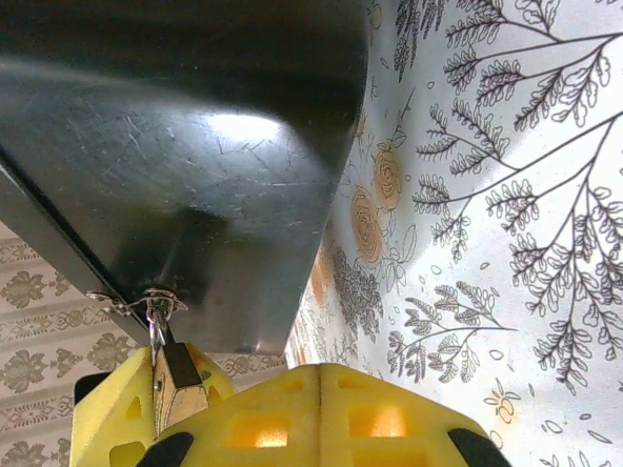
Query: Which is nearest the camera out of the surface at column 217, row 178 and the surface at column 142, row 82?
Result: surface at column 142, row 82
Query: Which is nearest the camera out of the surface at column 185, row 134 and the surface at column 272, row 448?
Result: surface at column 272, row 448
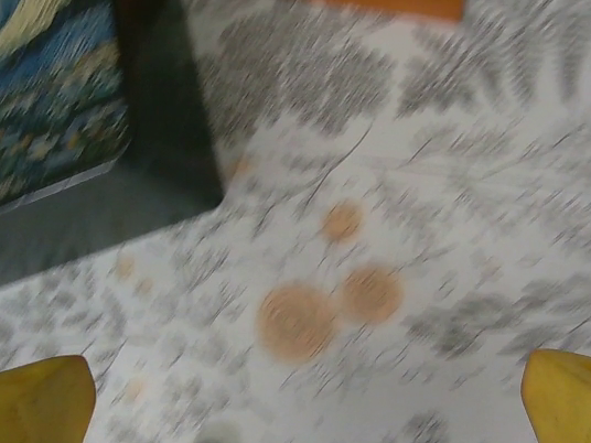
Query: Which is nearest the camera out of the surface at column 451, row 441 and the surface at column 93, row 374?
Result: surface at column 451, row 441
